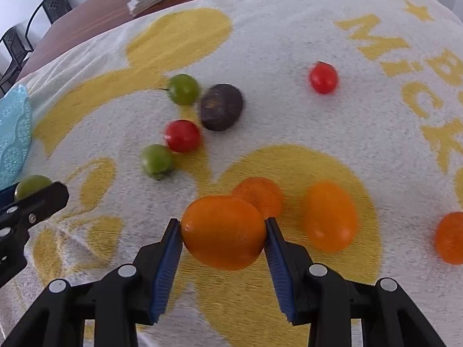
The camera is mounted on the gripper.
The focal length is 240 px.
Query: If the orange at pixel (224, 230) were pushed to the red tomato at pixel (182, 136), would it move closer to the viewer or farther from the viewer?
Result: Farther
Query: Is the orange at pixel (224, 230) over 1 in across?
Result: Yes
Query: width of the red tomato at pixel (182, 136) less than 3 in?
Result: Yes
Query: In the image, is the orange at pixel (224, 230) down or up with respect to the green tomato at pixel (184, 90)?
Result: Down
Query: In the image, to move the red tomato at pixel (182, 136) to the orange at pixel (224, 230), is the direction down or up?
Result: Down
Query: Quick one: is the green tomato at pixel (184, 90) farther from the lens than the orange at pixel (224, 230), or closer?
Result: Farther
